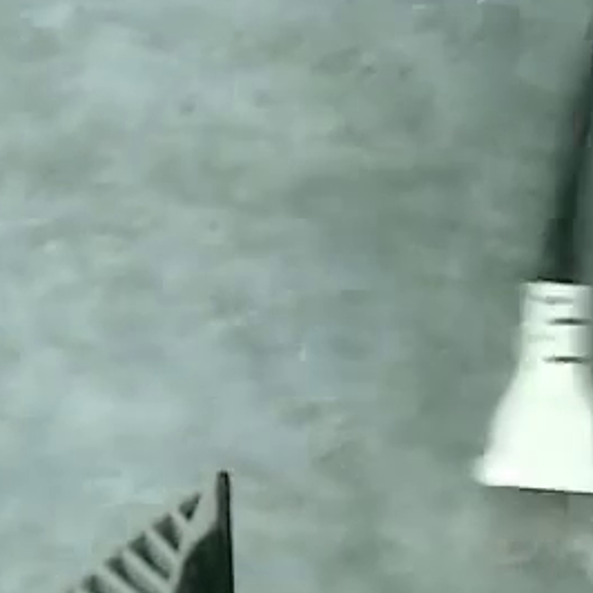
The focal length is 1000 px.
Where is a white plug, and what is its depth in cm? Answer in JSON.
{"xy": [551, 435], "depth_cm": 19.4}
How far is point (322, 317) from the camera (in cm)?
18.7
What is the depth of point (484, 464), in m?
0.194
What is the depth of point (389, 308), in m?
0.188
